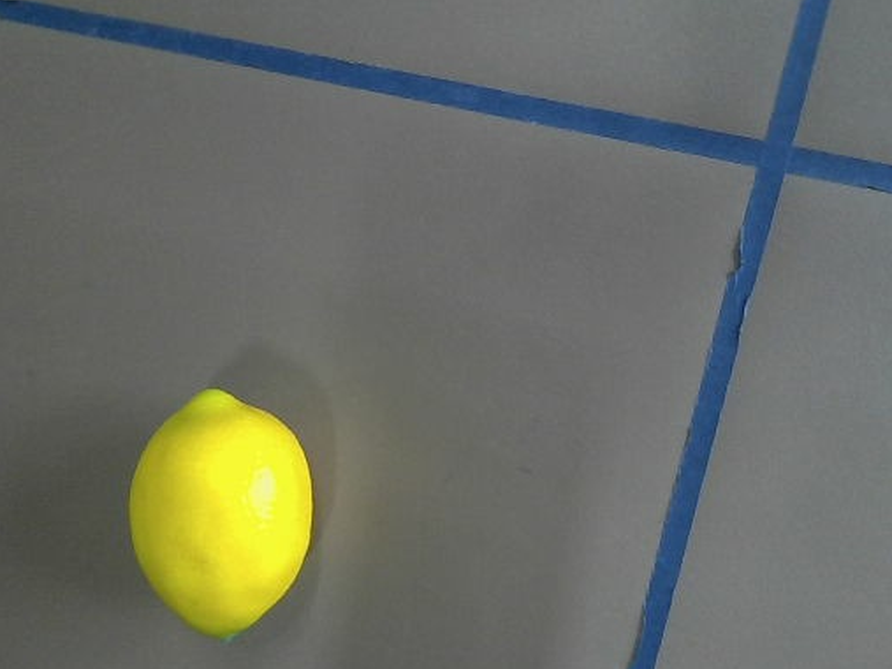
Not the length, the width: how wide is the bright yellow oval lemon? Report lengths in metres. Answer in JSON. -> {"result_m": 0.072}
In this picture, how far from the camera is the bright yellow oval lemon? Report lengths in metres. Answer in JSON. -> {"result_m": 0.286}
